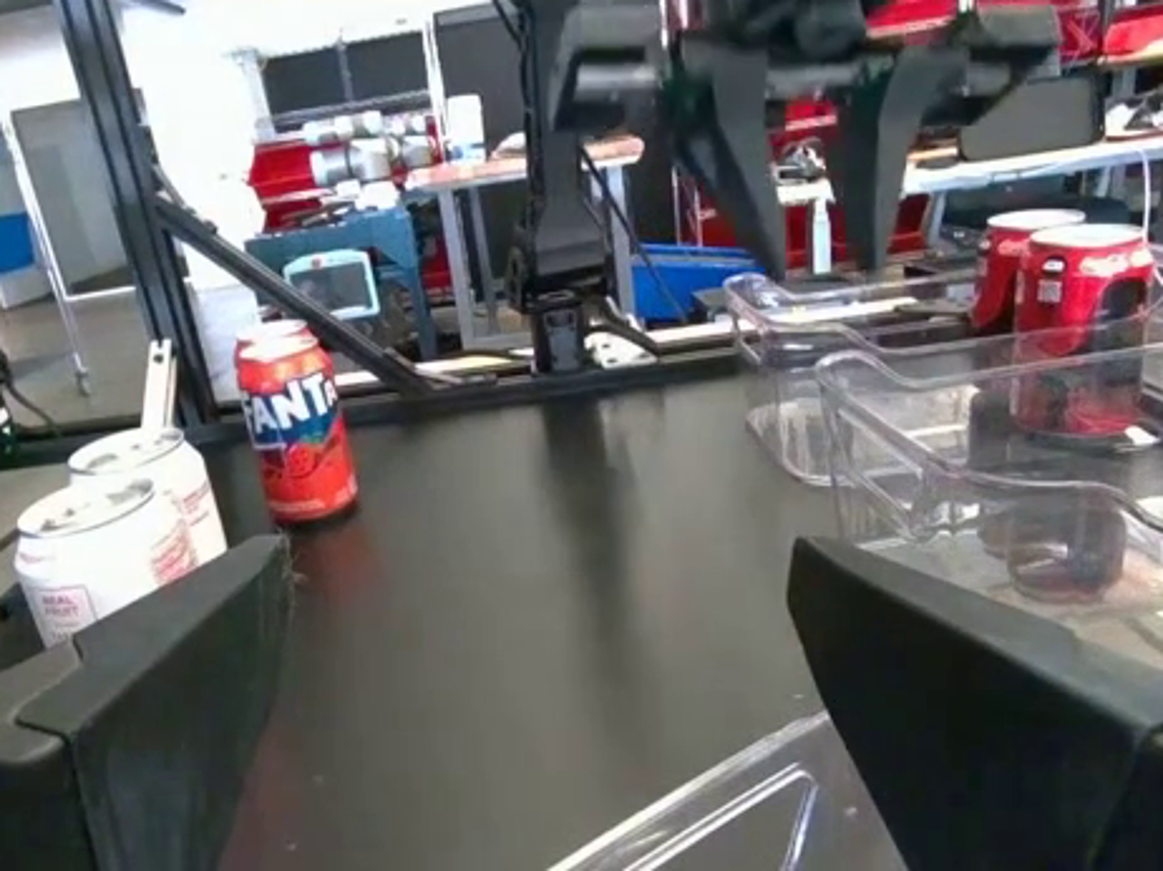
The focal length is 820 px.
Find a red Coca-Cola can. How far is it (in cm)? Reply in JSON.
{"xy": [1093, 265], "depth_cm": 45.4}
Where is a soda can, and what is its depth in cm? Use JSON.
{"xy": [101, 547], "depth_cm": 31.5}
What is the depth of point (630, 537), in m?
0.486
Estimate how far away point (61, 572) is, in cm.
31.1
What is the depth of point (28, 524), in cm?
33.1
